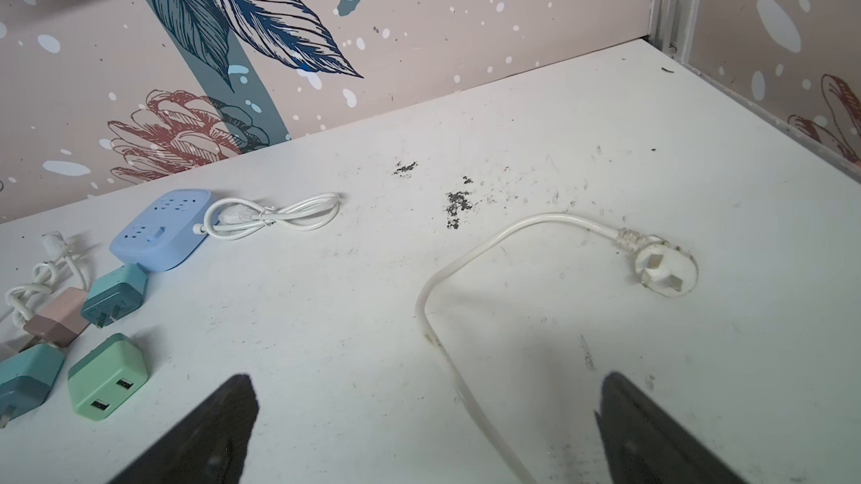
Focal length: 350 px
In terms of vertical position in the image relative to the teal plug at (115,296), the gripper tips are further down.
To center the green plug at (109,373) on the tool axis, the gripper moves 242 mm left and 150 mm down.
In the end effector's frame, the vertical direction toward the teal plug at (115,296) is down.
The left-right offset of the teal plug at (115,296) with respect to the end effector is 296 mm left.
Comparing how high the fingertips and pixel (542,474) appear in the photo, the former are higher.
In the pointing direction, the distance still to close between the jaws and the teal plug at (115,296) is 197 mm.
